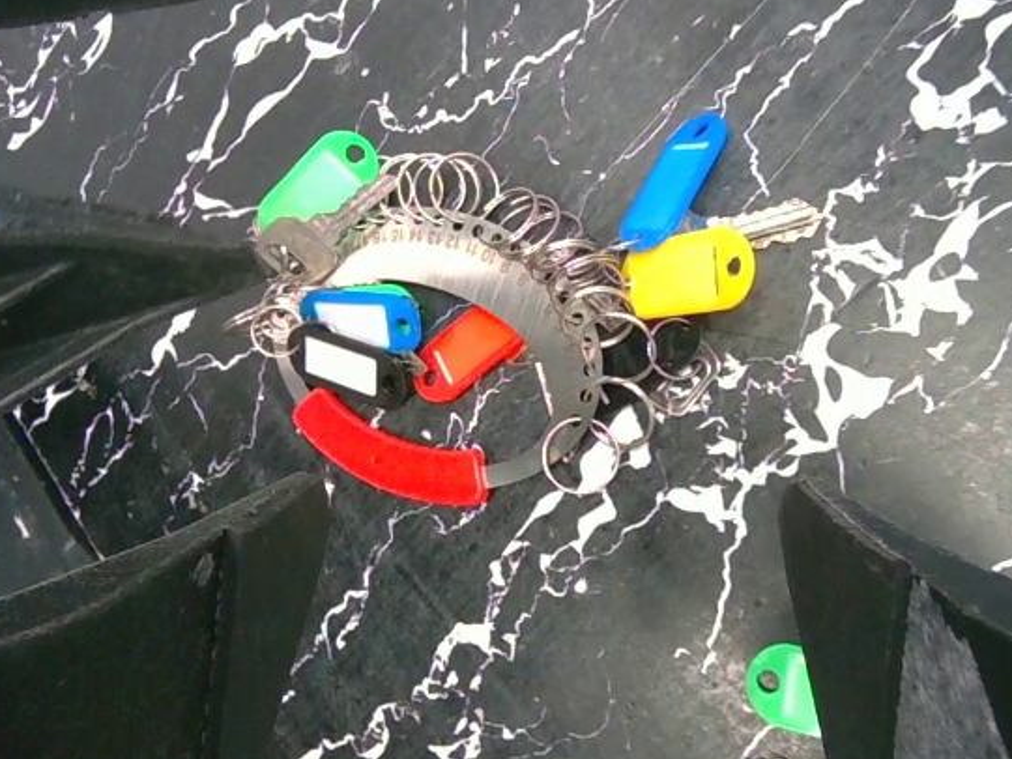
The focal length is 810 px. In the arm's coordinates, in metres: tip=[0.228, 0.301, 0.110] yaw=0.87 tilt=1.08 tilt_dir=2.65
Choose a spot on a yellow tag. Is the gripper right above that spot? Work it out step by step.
Yellow tag: pixel (687, 277)
Spot straight below the gripper: (683, 507)
Error right in the picture ≈ 0.009 m
Error up in the picture ≈ 0.060 m
Picture right, in the arm's axes = (cos(yaw), sin(yaw)) = (cos(0.87), sin(0.87)) = (0.645, 0.764)
Picture up, in the arm's axes = (-sin(yaw), cos(yaw)) = (-0.764, 0.645)
Move = error right × picture right + error up × picture up = 0.009 × (0.645, 0.764) + 0.060 × (-0.764, 0.645) = (-0.040, 0.046) m
Goal = tip + move = (0.228, 0.301) + (-0.040, 0.046) = (0.188, 0.347) m
Distance to move = √((-0.040)² + 0.046²) = 0.061 m
Lined up (within 0.02 m)? 0.061 ≥ 0.02, so no
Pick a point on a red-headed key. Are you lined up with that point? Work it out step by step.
Red-headed key: pixel (477, 343)
Spot straight below the gripper: (683, 507)
Error right in the picture ≈ -0.064 m
Error up in the picture ≈ 0.053 m
Picture right, in the arm's axes = (cos(yaw), sin(yaw)) = (cos(0.87), sin(0.87)) = (0.645, 0.764)
Picture up, in the arm's axes = (-sin(yaw), cos(yaw)) = (-0.764, 0.645)
Move = error right × picture right + error up × picture up = -0.064 × (0.645, 0.764) + 0.053 × (-0.764, 0.645) = (-0.082, -0.015) m
Goal = tip + move = (0.228, 0.301) + (-0.082, -0.015) = (0.146, 0.286) m
Distance to move = √((-0.082)² + (-0.015)²) = 0.083 m
Lined up (within 0.02 m)? 0.083 ≥ 0.02, so no
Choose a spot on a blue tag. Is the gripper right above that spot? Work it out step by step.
Blue tag: pixel (693, 150)
Spot straight below the gripper: (683, 507)
Error right in the picture ≈ 0.011 m
Error up in the picture ≈ 0.101 m
Picture right, in the arm's axes = (cos(yaw), sin(yaw)) = (cos(0.87), sin(0.87)) = (0.645, 0.764)
Picture up, in the arm's axes = (-sin(yaw), cos(yaw)) = (-0.764, 0.645)
Move = error right × picture right + error up × picture up = 0.011 × (0.645, 0.764) + 0.101 × (-0.764, 0.645) = (-0.070, 0.074) m
Goal = tip + move = (0.228, 0.301) + (-0.070, 0.074) = (0.158, 0.375) m
Distance to move = √((-0.070)² + 0.074²) = 0.102 m
Lined up (within 0.02 m)? 0.102 ≥ 0.02, so no
